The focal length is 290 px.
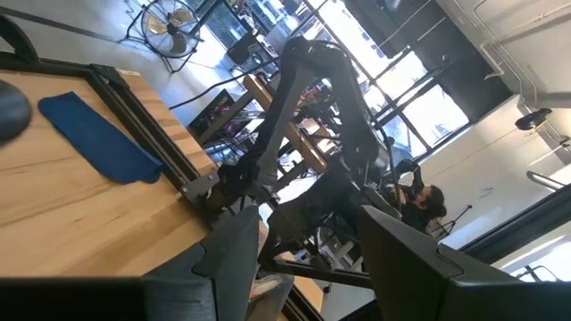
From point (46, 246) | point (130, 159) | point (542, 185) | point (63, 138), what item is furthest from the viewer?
point (542, 185)

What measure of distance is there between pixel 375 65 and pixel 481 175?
2.055m

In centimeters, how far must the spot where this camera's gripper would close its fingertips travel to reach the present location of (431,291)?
5.2

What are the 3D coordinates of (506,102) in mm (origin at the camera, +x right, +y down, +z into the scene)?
(2846, -784, 3715)

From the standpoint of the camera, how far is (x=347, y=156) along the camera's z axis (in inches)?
17.30

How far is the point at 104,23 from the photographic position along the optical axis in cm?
258.1

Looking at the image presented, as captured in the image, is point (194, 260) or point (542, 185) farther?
point (542, 185)

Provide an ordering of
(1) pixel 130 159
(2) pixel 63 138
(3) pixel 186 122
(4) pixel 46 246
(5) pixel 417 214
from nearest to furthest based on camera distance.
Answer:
(4) pixel 46 246 → (2) pixel 63 138 → (1) pixel 130 159 → (5) pixel 417 214 → (3) pixel 186 122

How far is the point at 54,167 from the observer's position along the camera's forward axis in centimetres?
40.7

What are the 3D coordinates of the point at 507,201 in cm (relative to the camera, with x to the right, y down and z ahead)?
(293.2, 51.6, 381.2)

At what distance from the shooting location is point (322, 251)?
44.2cm

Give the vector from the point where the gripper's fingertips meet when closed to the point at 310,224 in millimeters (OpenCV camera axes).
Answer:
(26, 74, 334)

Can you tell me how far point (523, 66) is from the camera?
3.476 metres

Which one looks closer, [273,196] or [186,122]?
[273,196]

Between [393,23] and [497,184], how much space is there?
255.1 cm

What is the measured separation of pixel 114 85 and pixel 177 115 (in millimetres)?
1963

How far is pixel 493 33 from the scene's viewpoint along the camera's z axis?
3.492m

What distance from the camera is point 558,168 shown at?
3669 millimetres

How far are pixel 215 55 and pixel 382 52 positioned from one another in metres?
2.248

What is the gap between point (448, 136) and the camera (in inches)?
154.06

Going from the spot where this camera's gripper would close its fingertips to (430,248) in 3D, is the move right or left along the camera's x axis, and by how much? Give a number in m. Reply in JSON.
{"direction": "right", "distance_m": 0.025}

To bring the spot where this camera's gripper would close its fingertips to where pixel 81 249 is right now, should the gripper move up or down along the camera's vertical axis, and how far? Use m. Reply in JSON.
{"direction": "down", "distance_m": 0.090}

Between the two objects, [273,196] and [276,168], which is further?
[276,168]

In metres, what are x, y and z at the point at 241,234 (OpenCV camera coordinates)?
(-0.012, 0.019, 0.078)

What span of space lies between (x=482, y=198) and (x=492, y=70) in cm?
168.1

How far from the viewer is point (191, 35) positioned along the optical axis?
9.965ft

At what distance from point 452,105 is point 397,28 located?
1.271 metres
